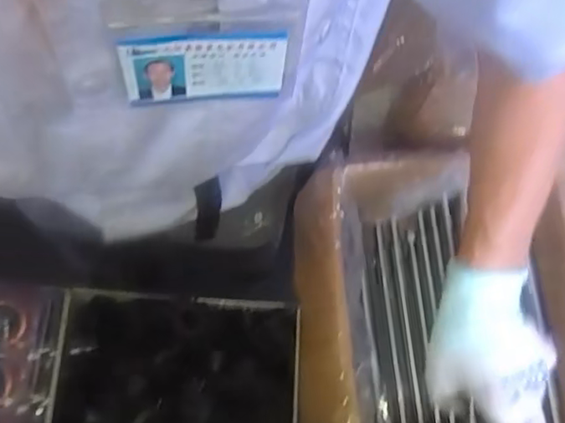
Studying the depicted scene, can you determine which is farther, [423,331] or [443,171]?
[423,331]

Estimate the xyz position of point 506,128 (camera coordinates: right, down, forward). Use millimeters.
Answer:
(156, -57, 437)

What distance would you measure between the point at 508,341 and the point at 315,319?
0.507 feet

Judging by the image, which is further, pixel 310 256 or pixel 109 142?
pixel 310 256

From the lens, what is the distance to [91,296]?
53.3 cm

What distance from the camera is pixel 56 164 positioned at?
1.300 feet

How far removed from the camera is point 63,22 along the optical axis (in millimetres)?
289

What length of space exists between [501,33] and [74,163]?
0.909ft

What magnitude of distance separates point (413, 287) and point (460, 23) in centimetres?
33.3

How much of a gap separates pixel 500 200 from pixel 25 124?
32.9cm

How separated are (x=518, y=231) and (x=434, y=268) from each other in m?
0.160

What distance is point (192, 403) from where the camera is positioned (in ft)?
1.524

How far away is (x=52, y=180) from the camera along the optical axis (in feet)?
1.352

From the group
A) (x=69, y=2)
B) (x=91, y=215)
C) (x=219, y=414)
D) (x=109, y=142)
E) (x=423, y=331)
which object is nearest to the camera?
(x=69, y=2)

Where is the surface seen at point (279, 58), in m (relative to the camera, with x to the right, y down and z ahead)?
(-0.002, -0.082, 0.327)

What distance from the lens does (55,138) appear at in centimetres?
37.4

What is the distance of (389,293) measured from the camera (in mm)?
628

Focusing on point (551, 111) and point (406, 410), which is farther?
point (406, 410)

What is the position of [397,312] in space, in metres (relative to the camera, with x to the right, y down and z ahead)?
(0.117, 0.104, 0.619)

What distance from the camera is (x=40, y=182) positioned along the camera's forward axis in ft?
1.345

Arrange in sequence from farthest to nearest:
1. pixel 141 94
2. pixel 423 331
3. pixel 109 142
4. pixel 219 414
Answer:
pixel 423 331
pixel 219 414
pixel 109 142
pixel 141 94

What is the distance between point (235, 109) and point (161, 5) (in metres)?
0.101

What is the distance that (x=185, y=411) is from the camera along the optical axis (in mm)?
459
